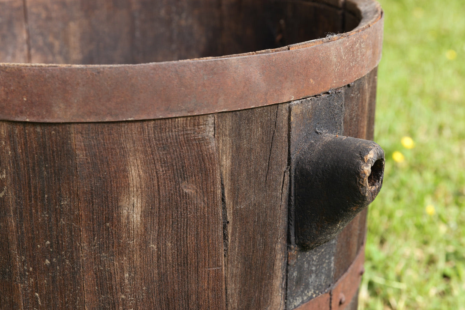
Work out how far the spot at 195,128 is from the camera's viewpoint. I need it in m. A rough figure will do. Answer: 0.65m.
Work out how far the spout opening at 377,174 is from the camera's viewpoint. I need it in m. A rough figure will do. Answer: 0.70m.
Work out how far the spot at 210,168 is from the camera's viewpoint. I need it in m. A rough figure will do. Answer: 0.66m.
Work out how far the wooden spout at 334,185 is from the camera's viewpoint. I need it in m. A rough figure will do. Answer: 0.68m.
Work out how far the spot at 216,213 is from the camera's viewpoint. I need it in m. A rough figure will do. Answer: 0.67m.
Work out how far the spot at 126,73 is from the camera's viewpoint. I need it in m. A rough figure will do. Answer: 0.62m.
